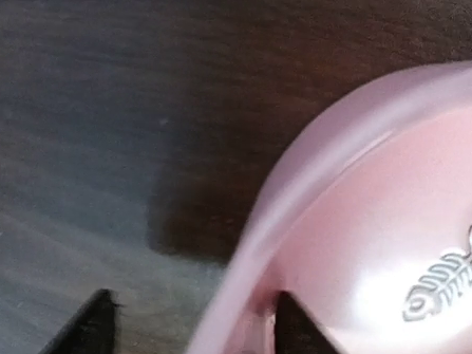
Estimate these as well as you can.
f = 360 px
**how far to strafe and how far to raise or lower to aim at the pink cat-shaped bowl at [376, 219]
Answer in a sentence.**
To line the gripper up with the pink cat-shaped bowl at [376, 219], it should move 0.047 m to the right and 0.030 m up.

